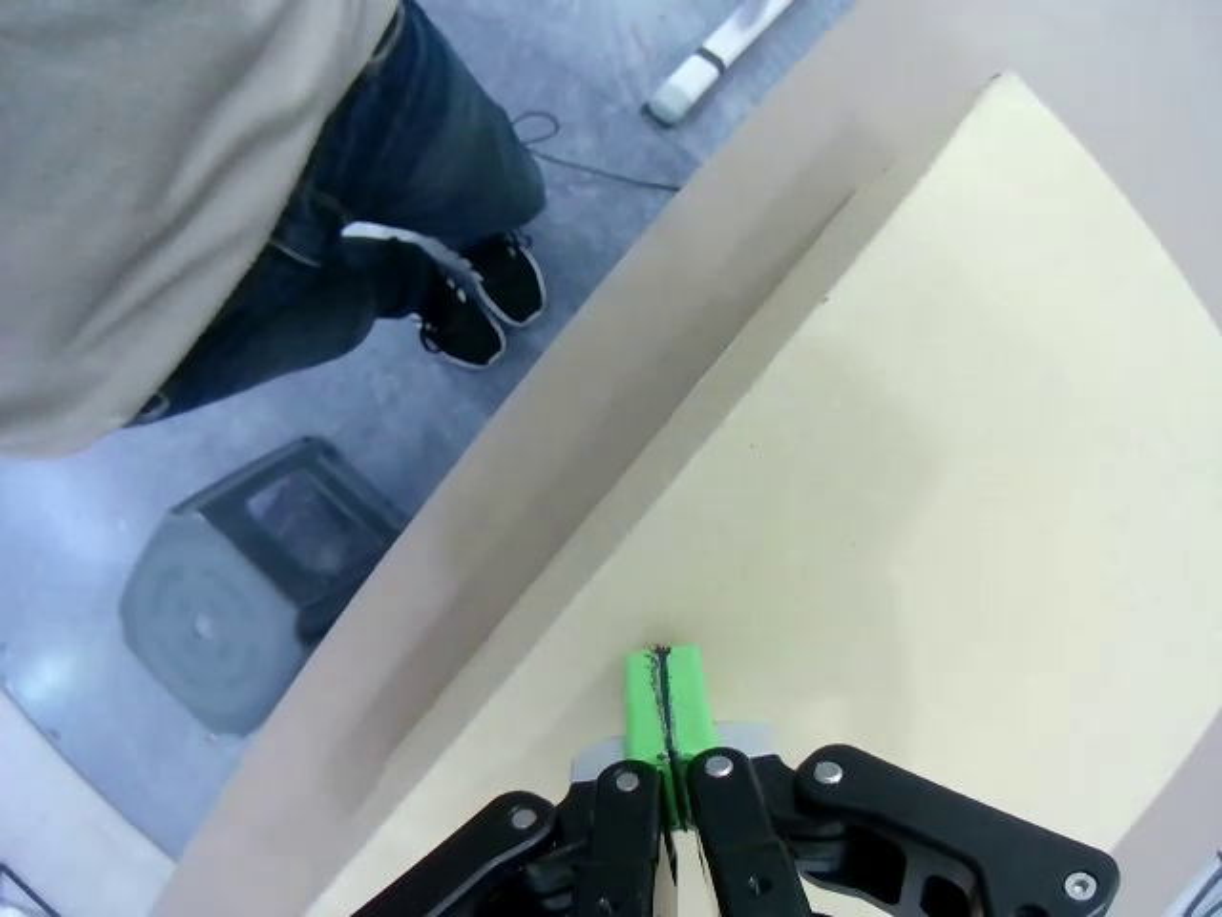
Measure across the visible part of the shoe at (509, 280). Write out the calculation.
Real span ≈ 11.0 cm
Endpoints: (477, 297), (537, 267)
Apparent span = √((537 − 477)² + (297 − 267)²) = 67 px
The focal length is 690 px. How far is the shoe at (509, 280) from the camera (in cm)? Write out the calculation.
Depth = focal length × real span ÷ apparent span = 690 × 11.0 ÷ 67 = 113.3 cm
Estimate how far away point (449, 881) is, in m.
0.08
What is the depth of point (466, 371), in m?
1.20
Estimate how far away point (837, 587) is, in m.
0.15
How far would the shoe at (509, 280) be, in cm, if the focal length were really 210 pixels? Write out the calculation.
Depth = focal length × real span ÷ apparent span = 210 × 11.0 ÷ 67 = 34.5 cm
